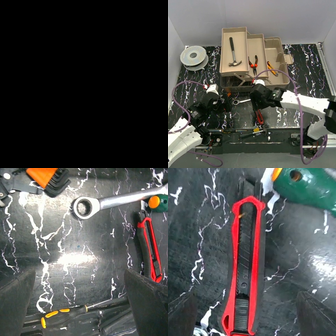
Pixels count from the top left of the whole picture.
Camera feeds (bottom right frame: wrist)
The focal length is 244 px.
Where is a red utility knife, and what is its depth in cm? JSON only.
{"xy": [245, 271], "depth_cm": 21.9}
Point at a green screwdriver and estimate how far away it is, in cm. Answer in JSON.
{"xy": [314, 185], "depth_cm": 16.9}
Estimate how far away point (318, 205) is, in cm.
18.0
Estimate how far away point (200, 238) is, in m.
0.23
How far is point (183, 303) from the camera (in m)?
0.12
